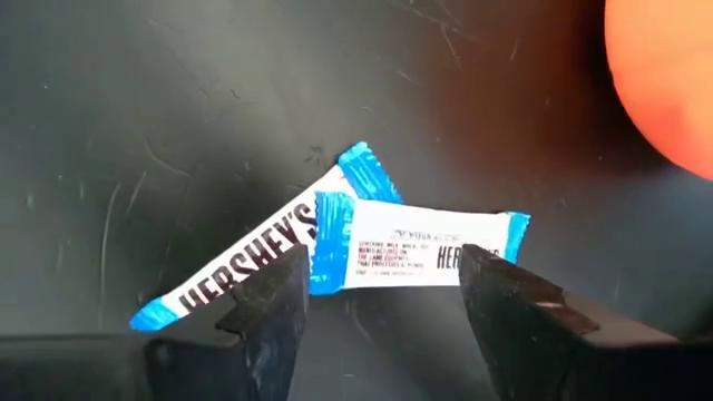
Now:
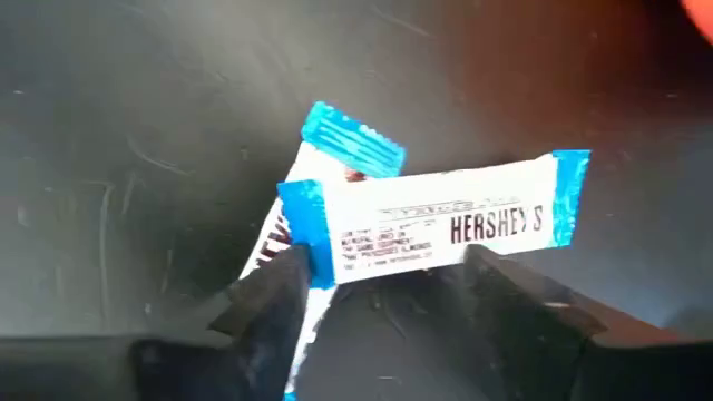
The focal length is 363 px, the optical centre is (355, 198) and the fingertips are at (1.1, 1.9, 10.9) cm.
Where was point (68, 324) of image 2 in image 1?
[65, 311]
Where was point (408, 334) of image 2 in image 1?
[372, 340]
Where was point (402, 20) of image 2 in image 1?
[397, 69]
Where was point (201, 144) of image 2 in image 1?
[209, 152]
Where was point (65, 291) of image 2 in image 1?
[66, 276]
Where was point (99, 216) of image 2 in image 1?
[107, 209]
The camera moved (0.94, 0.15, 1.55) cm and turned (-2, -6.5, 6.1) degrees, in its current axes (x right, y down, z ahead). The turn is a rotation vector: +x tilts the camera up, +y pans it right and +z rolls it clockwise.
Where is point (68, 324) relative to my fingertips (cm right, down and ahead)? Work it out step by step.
Same point in image 1: (65, 311)
Lens distortion: small
With the camera's turn undone = (65, 311) rotated by (2, 6.5, -6.1) degrees = (141, 315)
Parallax in x = 141 - 68 = 73 px
Pixels from centre = 141 - 355 = -214 px
Depth = (focal length * move right - pixels from centre * move ahead) / parallax = (363 * 0.94 - (-214) * 1.55) / 73 = (341.22 - (-331.7)) / 73 = 672.92 / 73 = 9.2 cm
Right of the camera = (x - centre x) * depth / focal length = (68 - 355) * 9.2 / 363 = -7.3 cm
Down from the camera = (y - centre y) * depth / focal length = (324 - 198) * 9.2 / 363 = 3.2 cm
Offset = (right, down, depth) - fingertips = (-7.3, 3.2, 9.2) - (1.1, 1.9, 10.9) = (-8.4, 1.3, -1.7) cm
Is that point where the fingertips would close? no
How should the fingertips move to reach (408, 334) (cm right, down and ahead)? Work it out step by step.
Same point in image 1: (372, 340)
Lens distortion: small
With the camera's turn undone = (372, 340) rotated by (2, 6.5, -6.1) degrees = (428, 323)
Parallax in x = 428 - 408 = 20 px
Pixels from centre = 428 - 355 = 73 px
Depth = (focal length * move right - pixels from centre * move ahead) / parallax = (363 * 0.94 - 73 * 1.55) / 20 = (341.22 - 113.15) / 20 = 228.07 / 20 = 11.4 cm
Right of the camera = (x - centre x) * depth / focal length = (408 - 355) * 11.4 / 363 = 1.7 cm
Down from the camera = (y - centre y) * depth / focal length = (334 - 198) * 11.4 / 363 = 4.3 cm
Offset = (right, down, depth) - fingertips = (1.7, 4.3, 11.4) - (1.1, 1.9, 10.9) = (0.6, 2.4, 0.5) cm
Is that point where the fingertips would close? no
